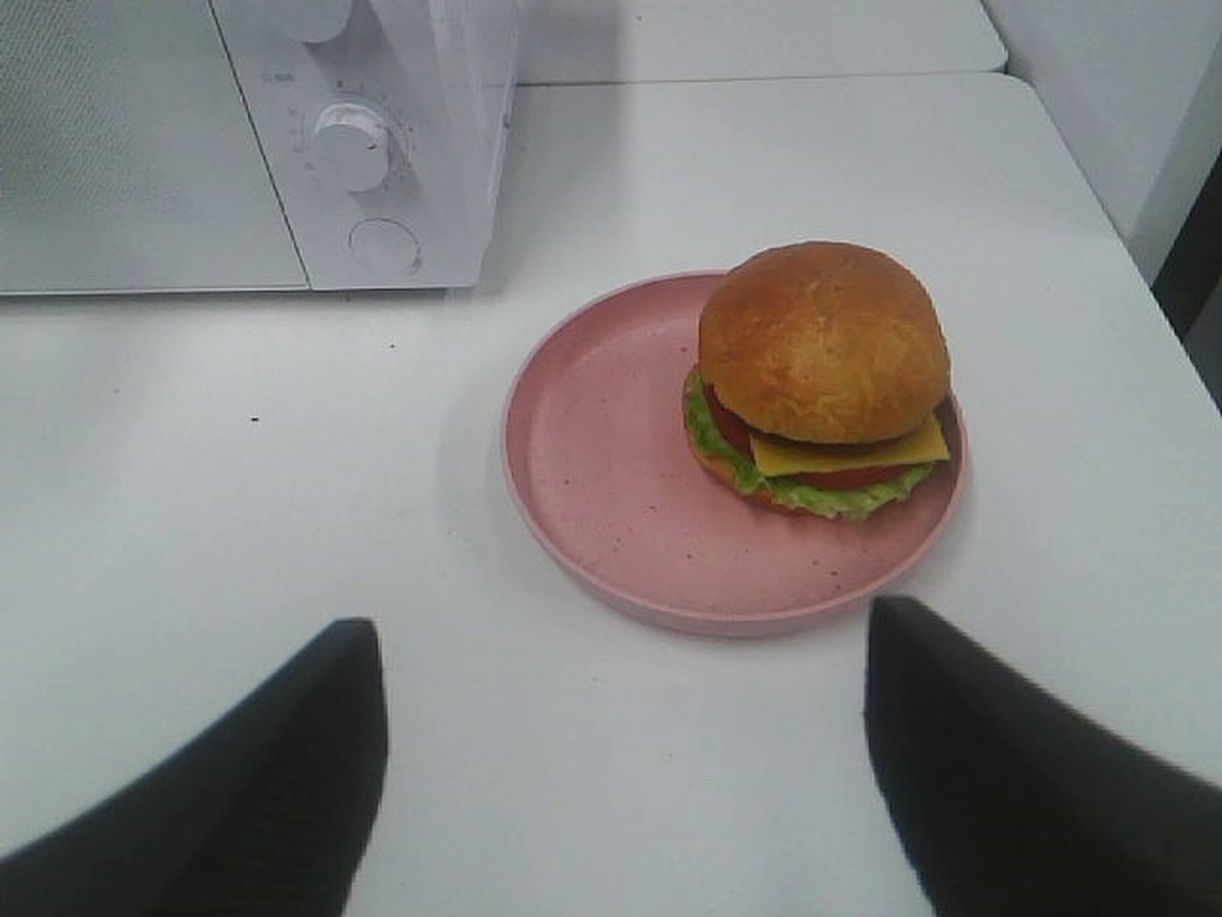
Question: Between the pink plate and the burger, which is further from where the shot was taken?
Answer: the pink plate

Question: How wide is the round button at pixel x=384, y=247 where the fingers would close on it?
Answer: 3.5 centimetres

Question: What gripper opening do I need for the burger?
Answer: 12.0 centimetres

Question: How far away from the viewer does the round button at pixel x=384, y=247 sit?
Answer: 49.6 centimetres

Question: Distance between the pink plate at pixel x=613, y=495 and the burger at pixel x=816, y=383 please
Answer: 11.8 centimetres

